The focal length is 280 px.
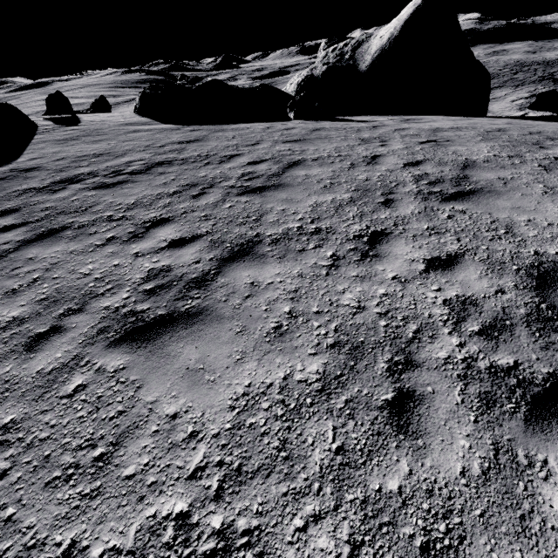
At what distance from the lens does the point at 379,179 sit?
6336 millimetres

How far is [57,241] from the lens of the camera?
5293 millimetres

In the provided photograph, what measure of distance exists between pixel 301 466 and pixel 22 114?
1980 cm

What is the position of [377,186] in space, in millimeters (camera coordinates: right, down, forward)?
(2148, -2015, 6055)

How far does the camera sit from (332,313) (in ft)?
10.9

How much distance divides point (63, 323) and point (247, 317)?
2397mm

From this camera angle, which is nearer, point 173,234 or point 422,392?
point 422,392

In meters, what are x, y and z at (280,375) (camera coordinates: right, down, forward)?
(0.01, 0.95, 2.76)

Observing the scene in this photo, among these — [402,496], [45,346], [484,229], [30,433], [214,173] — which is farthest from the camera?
[214,173]

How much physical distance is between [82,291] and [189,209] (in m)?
2.64

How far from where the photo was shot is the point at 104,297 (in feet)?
12.8

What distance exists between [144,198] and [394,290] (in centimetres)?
588

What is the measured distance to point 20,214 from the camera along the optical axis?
6.37 metres

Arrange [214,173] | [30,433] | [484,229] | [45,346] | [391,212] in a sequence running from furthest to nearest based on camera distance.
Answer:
[214,173], [391,212], [484,229], [45,346], [30,433]

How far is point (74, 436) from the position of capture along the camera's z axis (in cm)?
248

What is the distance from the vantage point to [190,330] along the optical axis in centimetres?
332

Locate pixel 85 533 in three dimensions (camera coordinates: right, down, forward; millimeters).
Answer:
(-1356, 1785, 1959)

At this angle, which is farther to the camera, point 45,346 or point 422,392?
point 45,346

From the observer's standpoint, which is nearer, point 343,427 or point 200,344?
point 343,427

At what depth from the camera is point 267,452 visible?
2.25 meters

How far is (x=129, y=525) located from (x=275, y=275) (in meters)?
2.88

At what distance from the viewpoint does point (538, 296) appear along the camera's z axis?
10.7 feet

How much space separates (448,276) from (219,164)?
265 inches
